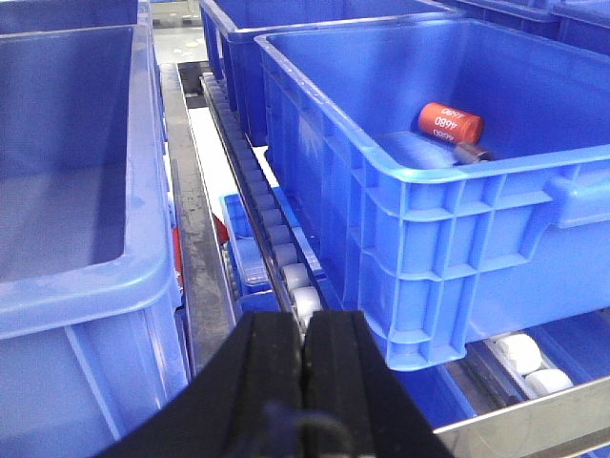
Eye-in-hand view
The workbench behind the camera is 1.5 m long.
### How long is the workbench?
The workbench is 1.5 m long.

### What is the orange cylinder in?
The orange cylinder is in the blue bin on the right.

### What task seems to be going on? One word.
Picking

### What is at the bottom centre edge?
It is a black gripper.

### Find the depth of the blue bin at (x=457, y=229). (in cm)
29.0 cm

